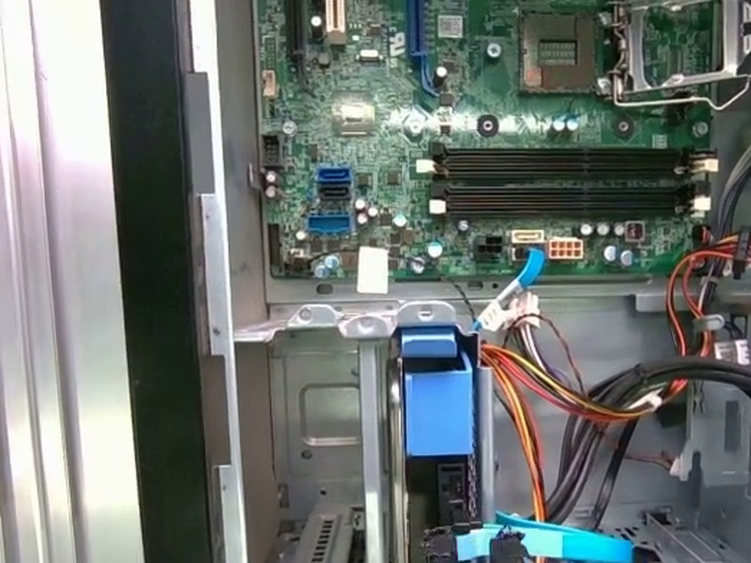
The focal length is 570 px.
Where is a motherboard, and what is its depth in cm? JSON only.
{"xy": [450, 135], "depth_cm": 31.4}
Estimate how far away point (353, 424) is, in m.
0.342
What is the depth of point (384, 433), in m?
0.190
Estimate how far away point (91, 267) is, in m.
0.325
